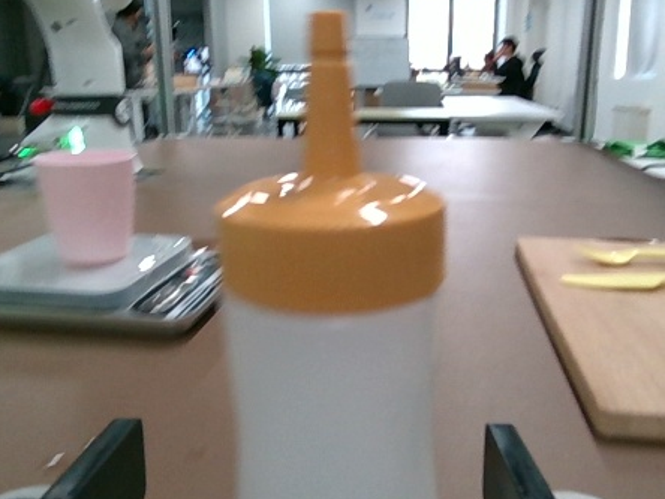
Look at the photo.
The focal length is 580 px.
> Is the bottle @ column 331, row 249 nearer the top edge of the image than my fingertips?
yes
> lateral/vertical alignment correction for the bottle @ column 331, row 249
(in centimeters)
right 0.6cm, up 6.0cm
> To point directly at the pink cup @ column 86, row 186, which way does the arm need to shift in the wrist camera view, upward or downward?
up
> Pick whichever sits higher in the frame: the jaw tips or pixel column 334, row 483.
the jaw tips
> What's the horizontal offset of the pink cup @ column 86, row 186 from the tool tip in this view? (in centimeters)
left 19.1cm
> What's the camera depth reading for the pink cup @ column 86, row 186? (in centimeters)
around 43.5cm
